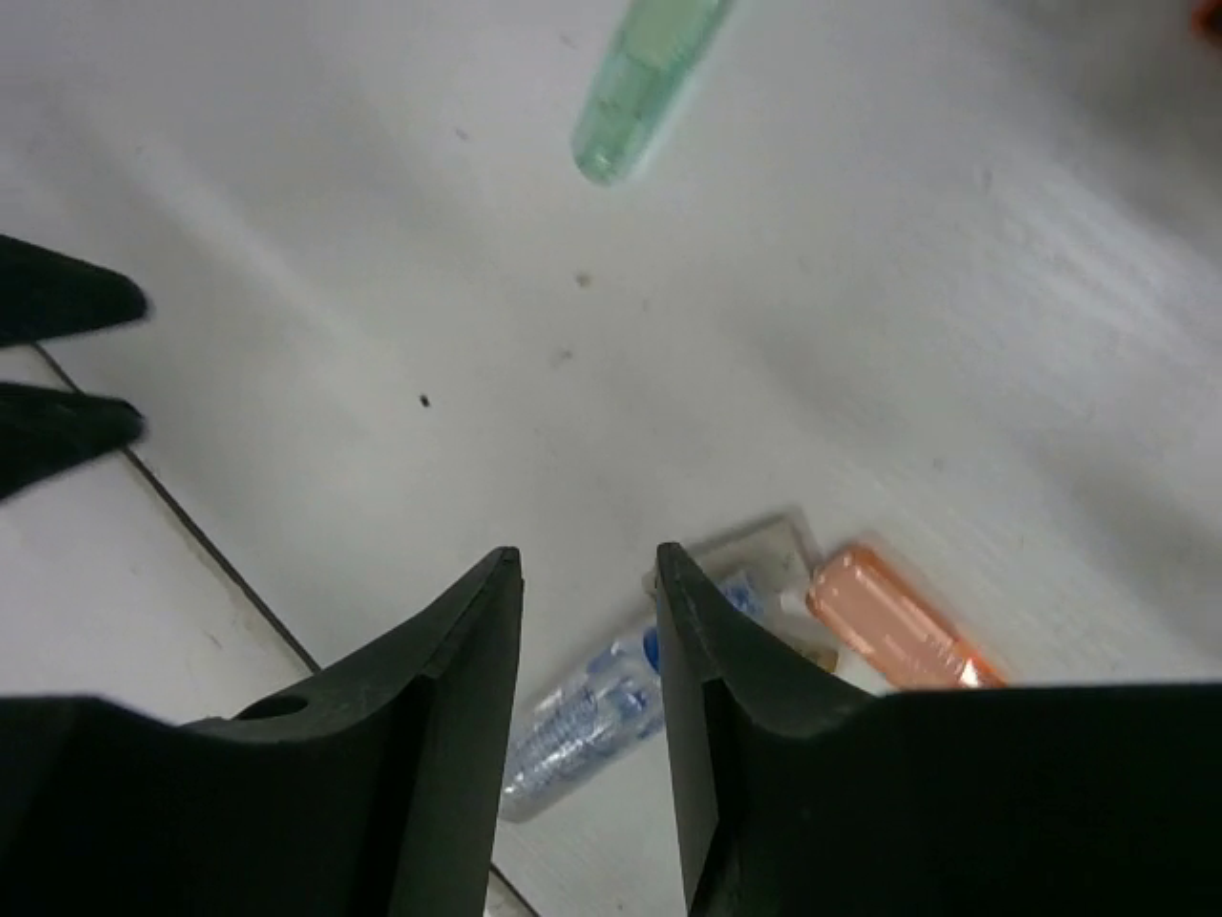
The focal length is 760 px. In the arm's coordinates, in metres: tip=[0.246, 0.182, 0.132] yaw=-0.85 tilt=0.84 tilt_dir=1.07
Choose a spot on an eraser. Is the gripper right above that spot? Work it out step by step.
Eraser: at (762, 551)
Spot straight below the gripper: (721, 489)
Offset right in the picture: about 0.015 m
Offset up in the picture: about -0.017 m
Picture right, in the arm's axes = (cos(yaw), sin(yaw)) = (cos(-0.85), sin(-0.85)) = (0.660, -0.751)
Picture up, in the arm's axes = (-sin(yaw), cos(yaw)) = (0.751, 0.660)
Move = offset right * picture right + offset up * picture up = 0.015 * (0.660, -0.751) + (-0.017) * (0.751, 0.660) = (-0.003, -0.022) m
New position = tip + move = (0.246, 0.182) + (-0.003, -0.022) = (0.243, 0.160) m
Distance to move = sqrt((-0.003)^2 + (-0.022)^2) = 0.022 m
Lined up (within 0.02 m)? 0.022 >= 0.02, so no
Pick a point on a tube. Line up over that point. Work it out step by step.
Tube: at (583, 717)
Spot straight below the gripper: (721, 489)
Offset right in the picture: about -0.052 m
Offset up in the picture: about -0.086 m
Picture right, in the arm's axes = (cos(yaw), sin(yaw)) = (cos(-0.85), sin(-0.85)) = (0.660, -0.751)
Picture up, in the arm's axes = (-sin(yaw), cos(yaw)) = (0.751, 0.660)
Move = offset right * picture right + offset up * picture up = -0.052 * (0.660, -0.751) + (-0.086) * (0.751, 0.660) = (-0.099, -0.018) m
New position = tip + move = (0.246, 0.182) + (-0.099, -0.018) = (0.147, 0.164) m
Distance to move = sqrt((-0.099)^2 + (-0.018)^2) = 0.101 m
Lined up already (within 0.02 m)? 0.101 >= 0.02, so no
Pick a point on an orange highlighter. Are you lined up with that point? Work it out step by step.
Orange highlighter: at (888, 619)
Spot straight below the gripper: (721, 489)
Offset right in the picture: about 0.054 m
Offset up in the picture: about -0.037 m
Picture right, in the arm's axes = (cos(yaw), sin(yaw)) = (cos(-0.85), sin(-0.85)) = (0.660, -0.751)
Picture up, in the arm's axes = (-sin(yaw), cos(yaw)) = (0.751, 0.660)
Move = offset right * picture right + offset up * picture up = 0.054 * (0.660, -0.751) + (-0.037) * (0.751, 0.660) = (0.008, -0.065) m
New position = tip + move = (0.246, 0.182) + (0.008, -0.065) = (0.254, 0.117) m
Distance to move = sqrt(0.008^2 + (-0.065)^2) = 0.065 m
Lined up (within 0.02 m)? 0.065 >= 0.02, so no
